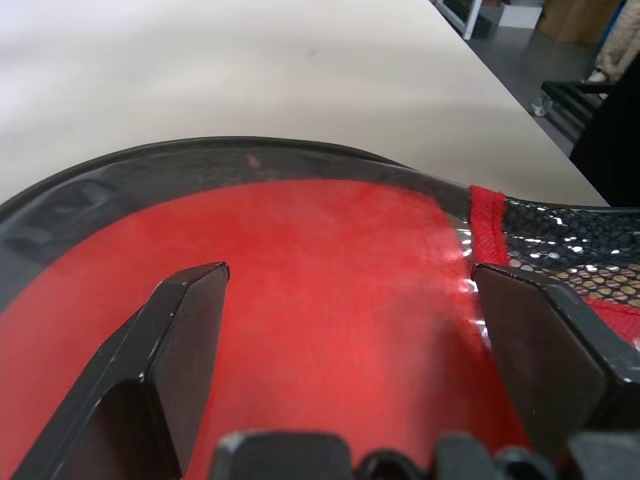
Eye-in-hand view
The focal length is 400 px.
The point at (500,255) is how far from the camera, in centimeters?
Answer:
12.9 cm.
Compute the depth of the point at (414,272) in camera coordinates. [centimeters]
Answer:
12.1 cm.
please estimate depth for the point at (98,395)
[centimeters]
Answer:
5.5 cm.
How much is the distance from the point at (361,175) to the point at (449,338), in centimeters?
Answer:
7.5 cm.
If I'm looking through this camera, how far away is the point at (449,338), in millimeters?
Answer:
109 mm.
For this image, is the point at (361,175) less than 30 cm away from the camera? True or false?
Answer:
True.
